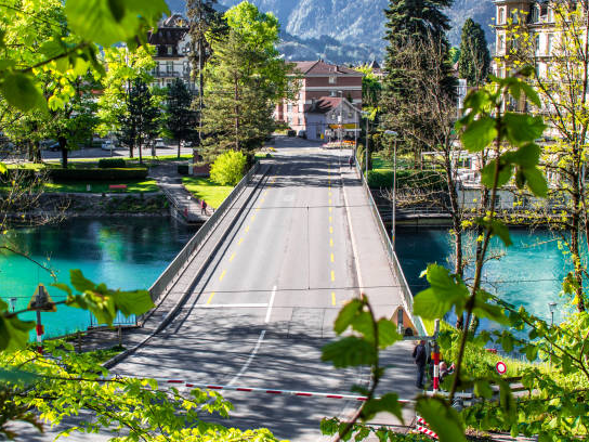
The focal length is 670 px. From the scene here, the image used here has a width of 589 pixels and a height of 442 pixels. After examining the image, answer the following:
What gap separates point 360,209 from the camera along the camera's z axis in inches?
1831

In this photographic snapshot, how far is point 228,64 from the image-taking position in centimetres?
6411

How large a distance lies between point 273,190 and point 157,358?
33.9m

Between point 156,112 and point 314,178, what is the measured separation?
862 inches

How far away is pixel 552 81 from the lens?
1811cm

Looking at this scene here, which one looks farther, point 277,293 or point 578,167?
point 277,293

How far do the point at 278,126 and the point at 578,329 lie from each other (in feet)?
208

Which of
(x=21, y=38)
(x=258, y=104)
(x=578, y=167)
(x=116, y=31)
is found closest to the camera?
(x=116, y=31)

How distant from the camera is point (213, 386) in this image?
65.1 ft

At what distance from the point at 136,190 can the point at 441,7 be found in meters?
31.4

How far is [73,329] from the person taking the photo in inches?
1158

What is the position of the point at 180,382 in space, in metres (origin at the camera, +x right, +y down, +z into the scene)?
(-3.32, 4.70, 19.29)

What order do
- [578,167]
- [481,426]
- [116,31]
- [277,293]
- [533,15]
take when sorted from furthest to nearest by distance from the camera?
[533,15] > [277,293] > [578,167] > [481,426] > [116,31]

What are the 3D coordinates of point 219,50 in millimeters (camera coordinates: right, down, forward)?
(-7159, -16218, 63256)

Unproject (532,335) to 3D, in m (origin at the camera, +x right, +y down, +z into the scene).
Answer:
(1.73, 0.83, 4.88)

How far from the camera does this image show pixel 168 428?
5.77 meters

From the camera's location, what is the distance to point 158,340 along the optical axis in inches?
962

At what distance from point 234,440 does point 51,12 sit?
39.0 m

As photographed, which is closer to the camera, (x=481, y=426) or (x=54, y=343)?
(x=481, y=426)

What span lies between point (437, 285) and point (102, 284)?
41.8 inches

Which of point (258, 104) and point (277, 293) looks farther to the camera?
point (258, 104)

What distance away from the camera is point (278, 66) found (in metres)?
73.1

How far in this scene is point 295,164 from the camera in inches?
2823
